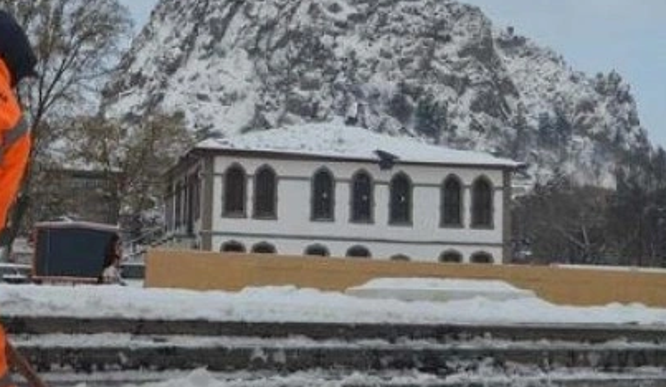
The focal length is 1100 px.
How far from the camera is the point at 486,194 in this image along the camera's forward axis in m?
61.0

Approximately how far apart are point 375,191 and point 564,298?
37.4m

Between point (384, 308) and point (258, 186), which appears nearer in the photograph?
point (384, 308)

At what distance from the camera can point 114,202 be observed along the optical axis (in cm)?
5904

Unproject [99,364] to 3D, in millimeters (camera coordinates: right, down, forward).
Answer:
(-1610, 1183, 7559)

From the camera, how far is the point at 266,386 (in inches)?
286

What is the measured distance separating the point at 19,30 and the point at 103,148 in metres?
53.1

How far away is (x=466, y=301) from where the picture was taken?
13.8m

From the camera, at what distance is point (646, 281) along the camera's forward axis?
22533 mm

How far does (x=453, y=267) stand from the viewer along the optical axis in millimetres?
23190

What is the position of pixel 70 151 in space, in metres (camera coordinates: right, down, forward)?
(-13.18, -2.11, 54.55)

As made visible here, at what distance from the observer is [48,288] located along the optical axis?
34.2 feet

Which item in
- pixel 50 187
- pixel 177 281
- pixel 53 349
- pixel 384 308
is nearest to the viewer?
pixel 53 349

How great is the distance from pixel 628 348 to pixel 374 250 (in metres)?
48.7

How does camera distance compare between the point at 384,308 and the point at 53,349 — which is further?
the point at 384,308

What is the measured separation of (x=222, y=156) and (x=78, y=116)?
827 cm

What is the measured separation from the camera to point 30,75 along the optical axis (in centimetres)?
509

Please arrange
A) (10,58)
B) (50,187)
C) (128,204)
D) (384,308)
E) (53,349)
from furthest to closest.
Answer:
(128,204), (50,187), (384,308), (53,349), (10,58)

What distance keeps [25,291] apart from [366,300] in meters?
4.42

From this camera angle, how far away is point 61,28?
1956 inches

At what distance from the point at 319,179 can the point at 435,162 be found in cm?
641

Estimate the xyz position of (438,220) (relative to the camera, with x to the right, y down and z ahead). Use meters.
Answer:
(5.72, 1.47, 60.29)

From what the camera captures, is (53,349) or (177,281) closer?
(53,349)
